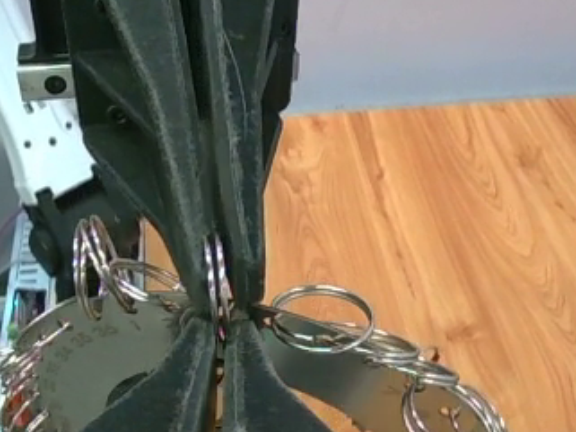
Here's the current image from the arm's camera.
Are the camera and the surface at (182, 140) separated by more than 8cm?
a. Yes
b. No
a
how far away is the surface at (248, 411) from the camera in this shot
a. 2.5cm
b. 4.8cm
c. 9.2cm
c
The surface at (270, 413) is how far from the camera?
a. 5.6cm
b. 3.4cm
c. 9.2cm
c
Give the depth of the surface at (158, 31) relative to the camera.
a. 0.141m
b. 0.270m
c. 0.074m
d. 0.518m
a
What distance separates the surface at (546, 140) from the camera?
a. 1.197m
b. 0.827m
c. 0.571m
b
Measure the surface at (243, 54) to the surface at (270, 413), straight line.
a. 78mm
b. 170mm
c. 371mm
a
